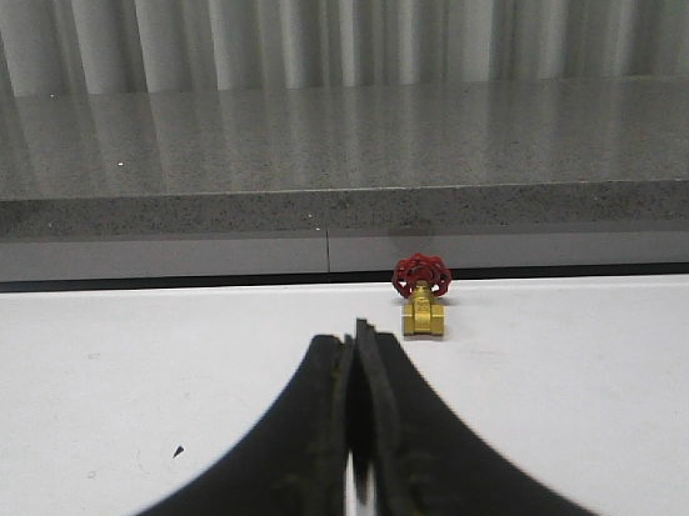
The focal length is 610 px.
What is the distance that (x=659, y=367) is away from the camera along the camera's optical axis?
1.457 ft

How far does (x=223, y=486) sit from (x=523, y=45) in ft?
3.618

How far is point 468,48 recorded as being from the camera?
1.033 meters

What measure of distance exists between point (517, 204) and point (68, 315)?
41.6 cm

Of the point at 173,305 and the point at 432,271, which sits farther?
the point at 173,305

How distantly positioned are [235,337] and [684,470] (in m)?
0.329

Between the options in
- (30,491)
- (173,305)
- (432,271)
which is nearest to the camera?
(30,491)

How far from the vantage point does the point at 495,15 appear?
1.004m

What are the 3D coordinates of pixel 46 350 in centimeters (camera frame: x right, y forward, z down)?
(-24.3, 51.1, 7.5)

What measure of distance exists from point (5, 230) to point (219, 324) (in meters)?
0.231

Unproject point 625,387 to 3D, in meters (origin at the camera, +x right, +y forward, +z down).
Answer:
(0.193, 0.426, 0.089)

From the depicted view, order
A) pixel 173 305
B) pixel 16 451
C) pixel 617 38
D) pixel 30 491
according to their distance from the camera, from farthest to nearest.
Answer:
pixel 617 38, pixel 173 305, pixel 16 451, pixel 30 491

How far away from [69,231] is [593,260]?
0.492 metres

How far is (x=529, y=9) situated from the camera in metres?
1.021

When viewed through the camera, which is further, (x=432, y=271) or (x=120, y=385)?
(x=432, y=271)

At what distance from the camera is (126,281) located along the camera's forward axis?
61.0cm

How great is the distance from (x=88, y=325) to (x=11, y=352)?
6.1 centimetres

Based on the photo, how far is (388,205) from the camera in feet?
1.820

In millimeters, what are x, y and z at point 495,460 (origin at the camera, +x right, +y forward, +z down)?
(19, 76, 25)

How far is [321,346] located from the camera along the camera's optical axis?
0.116m

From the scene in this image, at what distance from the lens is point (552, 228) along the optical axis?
56.0cm

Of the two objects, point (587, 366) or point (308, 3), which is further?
point (308, 3)

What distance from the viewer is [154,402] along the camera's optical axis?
17.34 inches
